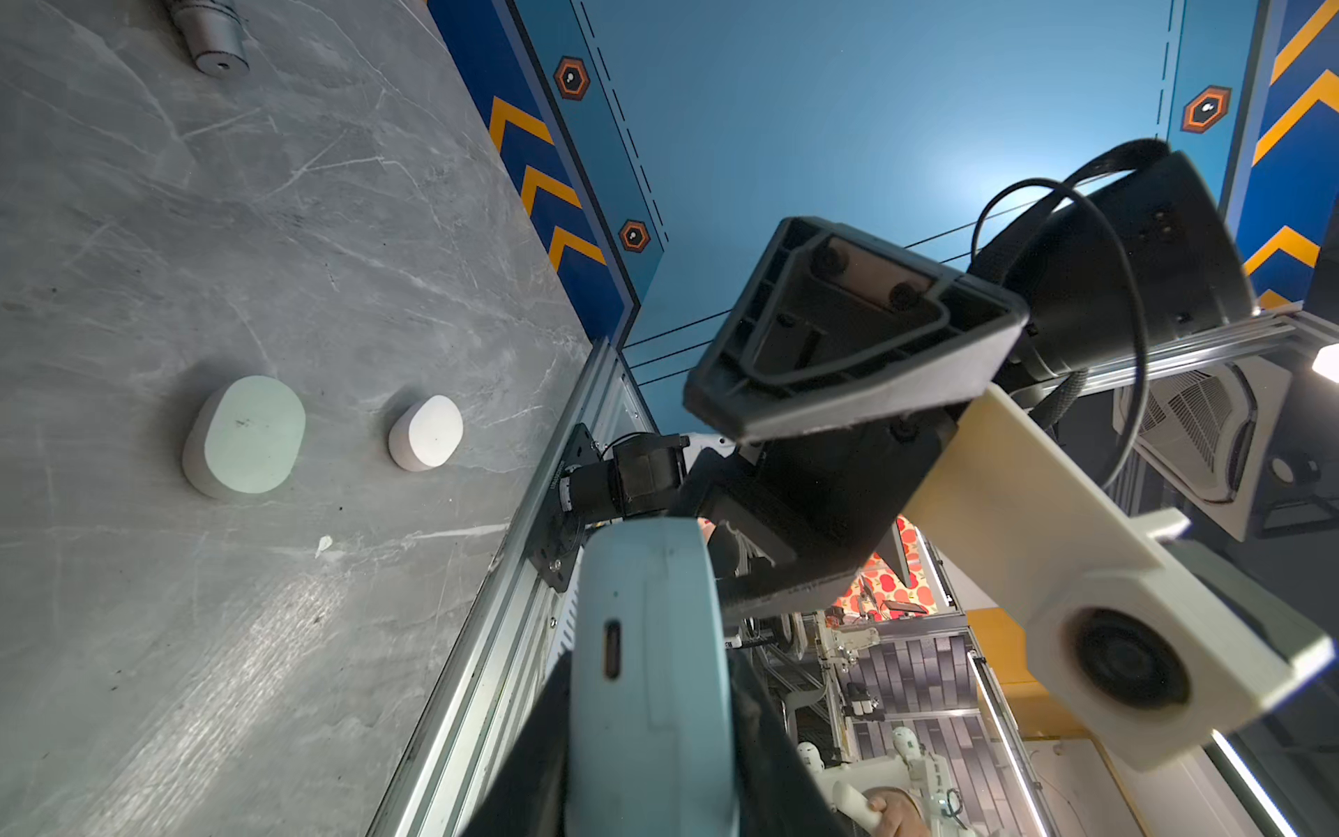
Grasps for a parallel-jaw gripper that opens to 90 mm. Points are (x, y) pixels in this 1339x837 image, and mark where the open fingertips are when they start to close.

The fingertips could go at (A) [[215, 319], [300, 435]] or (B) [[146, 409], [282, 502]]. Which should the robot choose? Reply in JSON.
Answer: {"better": "B", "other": "slips"}

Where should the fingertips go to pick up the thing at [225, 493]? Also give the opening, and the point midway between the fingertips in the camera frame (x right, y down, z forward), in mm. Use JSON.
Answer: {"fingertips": [[204, 369], [270, 508]], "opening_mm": 74, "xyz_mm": [-216, 15, 244]}

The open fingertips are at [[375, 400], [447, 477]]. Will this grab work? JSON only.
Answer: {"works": true}

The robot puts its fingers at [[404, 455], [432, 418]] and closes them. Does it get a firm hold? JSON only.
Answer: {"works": false, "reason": "too_narrow"}

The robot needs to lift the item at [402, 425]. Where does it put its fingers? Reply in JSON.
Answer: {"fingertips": [[386, 379], [455, 475]]}

